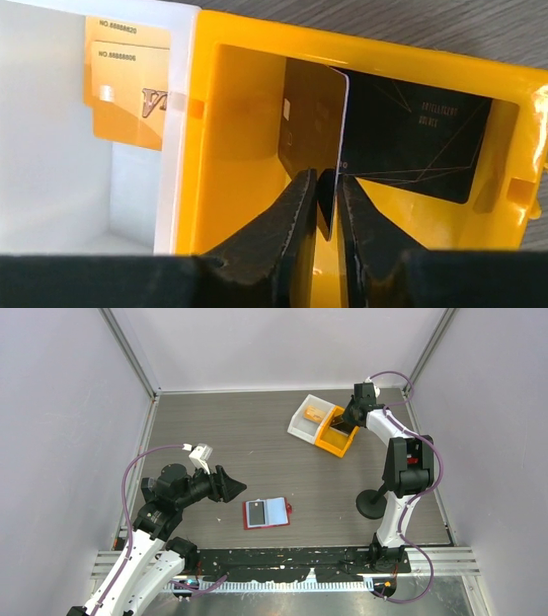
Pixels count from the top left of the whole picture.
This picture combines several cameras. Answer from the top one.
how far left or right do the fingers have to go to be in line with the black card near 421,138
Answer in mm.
I'd say 42 mm right.
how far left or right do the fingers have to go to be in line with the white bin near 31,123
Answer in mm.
I'd say 150 mm left.
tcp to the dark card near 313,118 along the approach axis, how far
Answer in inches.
Close to 1 in.
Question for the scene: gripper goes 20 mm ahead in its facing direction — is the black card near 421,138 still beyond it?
yes
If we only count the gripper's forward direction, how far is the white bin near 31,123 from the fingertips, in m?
About 0.06 m, forward only.
